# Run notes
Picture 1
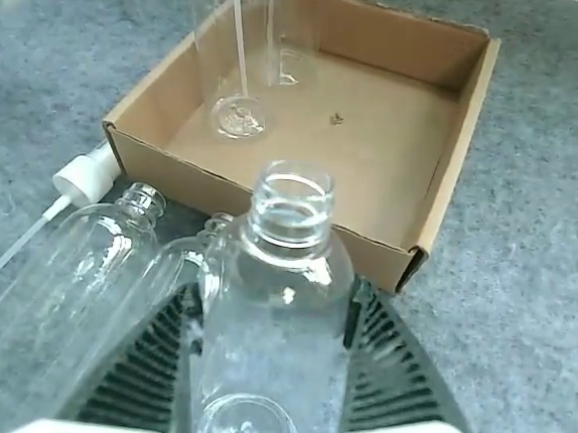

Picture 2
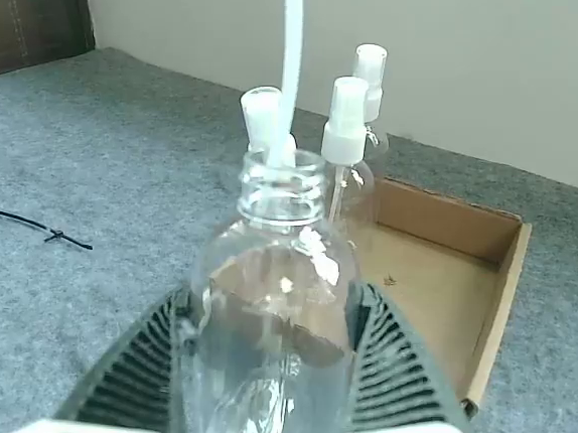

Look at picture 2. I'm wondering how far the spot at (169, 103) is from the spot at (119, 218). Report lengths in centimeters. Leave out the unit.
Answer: 23.5
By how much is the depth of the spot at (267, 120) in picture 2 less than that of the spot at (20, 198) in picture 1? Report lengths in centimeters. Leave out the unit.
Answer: 3.8
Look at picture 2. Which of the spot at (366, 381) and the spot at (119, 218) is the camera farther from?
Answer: spot at (119, 218)
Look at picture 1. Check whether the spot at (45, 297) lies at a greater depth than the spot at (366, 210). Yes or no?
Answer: no
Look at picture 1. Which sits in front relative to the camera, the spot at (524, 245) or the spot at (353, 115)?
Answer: spot at (524, 245)
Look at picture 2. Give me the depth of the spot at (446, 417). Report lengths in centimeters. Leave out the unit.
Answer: 7.7
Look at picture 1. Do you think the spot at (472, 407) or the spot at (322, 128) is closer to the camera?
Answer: spot at (472, 407)
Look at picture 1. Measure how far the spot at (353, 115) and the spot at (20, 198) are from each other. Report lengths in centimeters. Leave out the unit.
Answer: 18.7
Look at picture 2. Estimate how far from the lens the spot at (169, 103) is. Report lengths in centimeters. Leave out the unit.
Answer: 55.4
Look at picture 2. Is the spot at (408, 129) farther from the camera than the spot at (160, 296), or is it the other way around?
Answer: spot at (408, 129)
